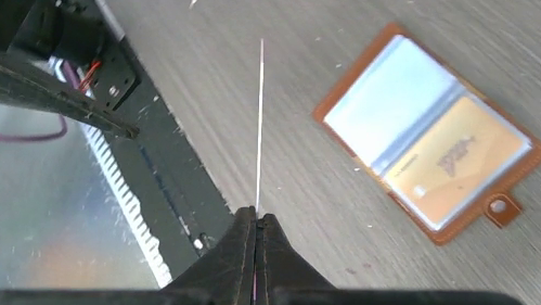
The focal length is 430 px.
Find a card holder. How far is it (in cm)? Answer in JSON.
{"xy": [449, 155], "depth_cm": 32.0}
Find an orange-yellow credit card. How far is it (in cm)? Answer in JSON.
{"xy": [471, 145], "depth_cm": 31.3}
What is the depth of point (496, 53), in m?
0.32
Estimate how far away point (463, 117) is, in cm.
31.7
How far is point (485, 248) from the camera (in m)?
0.31
